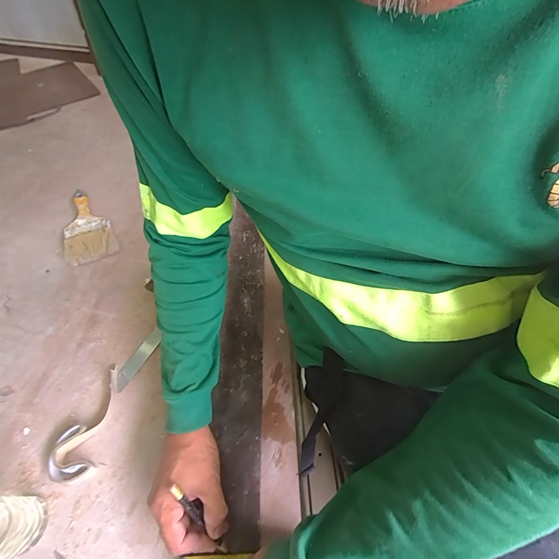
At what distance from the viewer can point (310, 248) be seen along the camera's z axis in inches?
10.70

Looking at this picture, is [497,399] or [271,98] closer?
[271,98]

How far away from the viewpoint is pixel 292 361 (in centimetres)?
52.7

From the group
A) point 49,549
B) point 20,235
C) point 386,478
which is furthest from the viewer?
point 20,235

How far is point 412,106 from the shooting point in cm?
16.2

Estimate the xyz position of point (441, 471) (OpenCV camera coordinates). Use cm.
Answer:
(11.7, 13.9, 22.3)

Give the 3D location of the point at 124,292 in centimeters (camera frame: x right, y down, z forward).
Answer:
(-30.7, 2.6, 60.9)

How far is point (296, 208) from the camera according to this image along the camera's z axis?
8.84 inches

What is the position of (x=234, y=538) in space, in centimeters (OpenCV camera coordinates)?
(-5.7, 32.5, 38.6)

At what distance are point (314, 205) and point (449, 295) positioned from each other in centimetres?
13.0

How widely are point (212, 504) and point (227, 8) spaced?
451 millimetres

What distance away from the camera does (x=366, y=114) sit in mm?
178

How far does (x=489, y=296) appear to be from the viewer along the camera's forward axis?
0.799 feet

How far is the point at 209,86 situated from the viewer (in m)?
0.196

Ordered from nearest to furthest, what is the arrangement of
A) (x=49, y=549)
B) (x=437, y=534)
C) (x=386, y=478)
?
(x=437, y=534) < (x=386, y=478) < (x=49, y=549)

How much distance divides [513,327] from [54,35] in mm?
1670

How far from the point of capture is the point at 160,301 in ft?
1.289

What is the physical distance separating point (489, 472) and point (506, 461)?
13 mm

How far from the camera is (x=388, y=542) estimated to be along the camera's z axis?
22.5cm

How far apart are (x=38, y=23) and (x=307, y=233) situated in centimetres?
156.5

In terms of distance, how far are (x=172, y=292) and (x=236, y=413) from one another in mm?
221

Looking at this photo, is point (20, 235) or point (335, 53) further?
point (20, 235)
